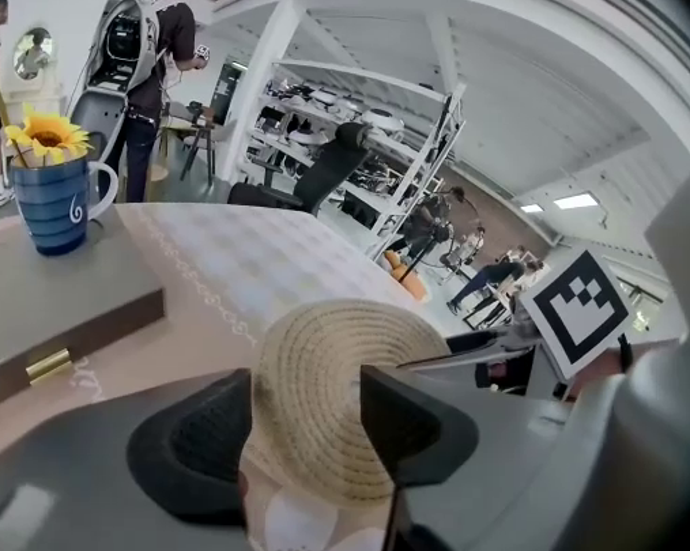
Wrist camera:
the spot at pixel (x=354, y=178) distance from lens (metres)	1.57
the spot at pixel (x=418, y=113) distance from lens (metres)	1.52
the spot at pixel (x=312, y=85) observed depth (metres)	1.93
the spot at pixel (x=472, y=314) depth (metres)	3.47
depth reading for the spot at pixel (x=328, y=257) (metres)	0.45
depth of the spot at pixel (x=354, y=244) (metres)	1.61
